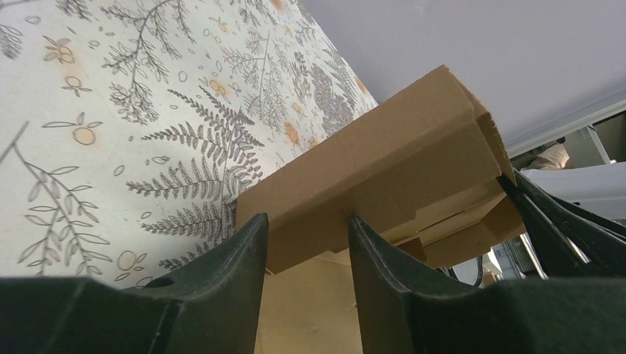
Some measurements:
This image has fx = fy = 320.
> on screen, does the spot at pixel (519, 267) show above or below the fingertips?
below
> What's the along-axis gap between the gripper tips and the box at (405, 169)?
roughly 6 millimeters
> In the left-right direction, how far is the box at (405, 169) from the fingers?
right 40 millimeters
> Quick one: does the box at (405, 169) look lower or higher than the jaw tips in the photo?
higher
